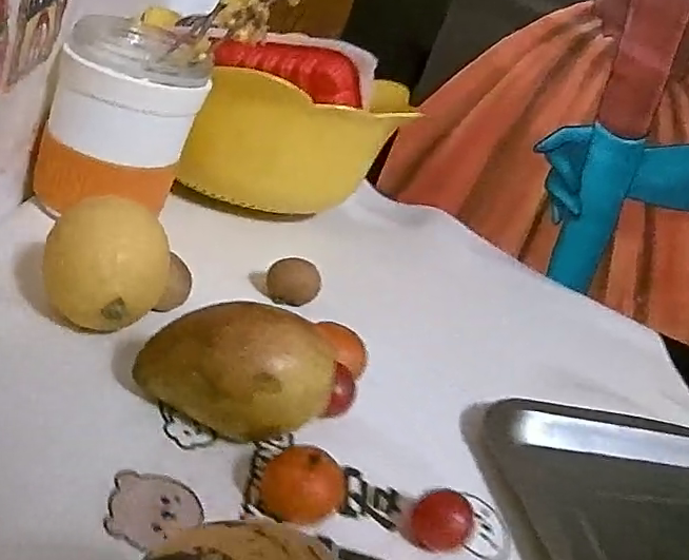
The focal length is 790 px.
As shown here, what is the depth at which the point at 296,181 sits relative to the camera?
0.506 meters

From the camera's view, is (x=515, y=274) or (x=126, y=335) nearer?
(x=126, y=335)

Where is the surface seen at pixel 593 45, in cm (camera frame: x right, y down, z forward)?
(29.8, -28.3, 86.9)

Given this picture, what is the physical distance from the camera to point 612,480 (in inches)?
15.26

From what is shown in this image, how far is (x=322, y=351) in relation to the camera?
0.960 feet

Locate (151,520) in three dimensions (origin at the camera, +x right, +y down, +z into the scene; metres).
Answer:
(-0.062, 0.077, 0.239)

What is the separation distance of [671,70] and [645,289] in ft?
0.957

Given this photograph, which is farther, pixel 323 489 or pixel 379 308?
pixel 379 308

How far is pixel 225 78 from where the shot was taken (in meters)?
0.446

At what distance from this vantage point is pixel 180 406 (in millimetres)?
287

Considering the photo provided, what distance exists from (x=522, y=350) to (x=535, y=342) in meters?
0.030

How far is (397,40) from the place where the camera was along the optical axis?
0.868m

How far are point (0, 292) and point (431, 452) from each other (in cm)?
20.7

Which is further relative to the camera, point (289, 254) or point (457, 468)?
point (289, 254)

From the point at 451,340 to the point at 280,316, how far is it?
0.202 metres

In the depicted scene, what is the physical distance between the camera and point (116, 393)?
294mm

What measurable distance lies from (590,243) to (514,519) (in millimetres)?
702

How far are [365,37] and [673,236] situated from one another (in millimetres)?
465

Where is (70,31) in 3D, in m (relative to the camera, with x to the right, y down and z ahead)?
(-0.144, -0.141, 0.394)

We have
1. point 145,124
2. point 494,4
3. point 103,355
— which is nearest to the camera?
point 103,355

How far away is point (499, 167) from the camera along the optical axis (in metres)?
0.930

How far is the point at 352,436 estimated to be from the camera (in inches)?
13.22

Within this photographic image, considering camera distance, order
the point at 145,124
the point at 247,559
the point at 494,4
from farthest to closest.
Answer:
the point at 494,4
the point at 145,124
the point at 247,559
